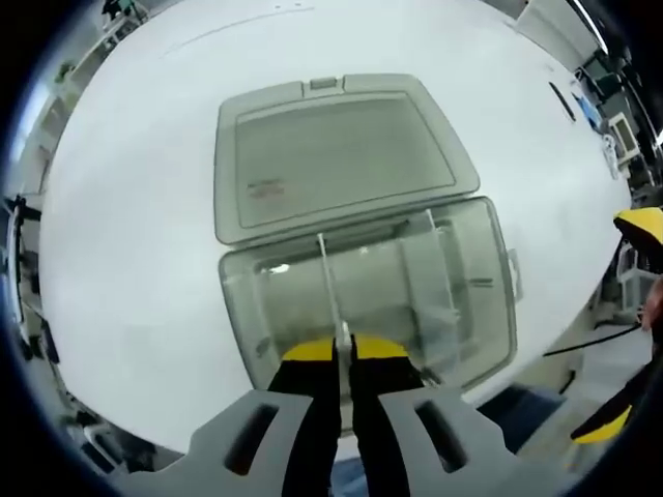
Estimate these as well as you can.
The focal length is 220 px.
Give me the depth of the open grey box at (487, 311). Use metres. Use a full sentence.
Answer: As far as I can tell, the open grey box at (487, 311) is 0.130m from the camera.
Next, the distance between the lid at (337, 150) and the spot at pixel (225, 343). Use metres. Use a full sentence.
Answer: The straight-line distance between the lid at (337, 150) and the spot at pixel (225, 343) is 0.161m.
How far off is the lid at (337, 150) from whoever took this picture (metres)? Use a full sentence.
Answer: The lid at (337, 150) has a depth from the camera of 0.145m.
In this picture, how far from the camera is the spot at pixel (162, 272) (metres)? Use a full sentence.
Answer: As far as I can tell, the spot at pixel (162, 272) is 0.135m from the camera.
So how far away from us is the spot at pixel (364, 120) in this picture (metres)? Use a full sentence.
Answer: From the viewpoint of this photo, the spot at pixel (364, 120) is 0.152m away.
